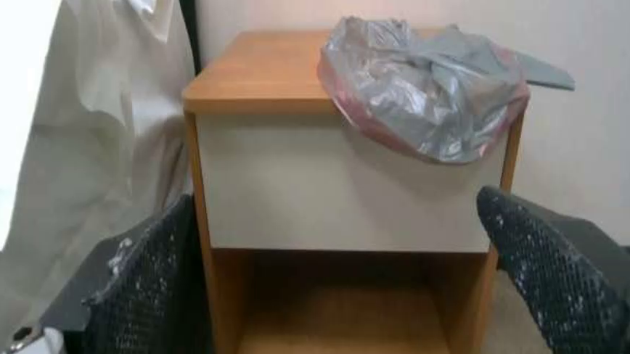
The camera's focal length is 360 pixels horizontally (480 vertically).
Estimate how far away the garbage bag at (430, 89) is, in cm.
39.9
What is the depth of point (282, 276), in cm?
77.1
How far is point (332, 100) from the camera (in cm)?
39.8
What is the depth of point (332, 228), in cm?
47.5
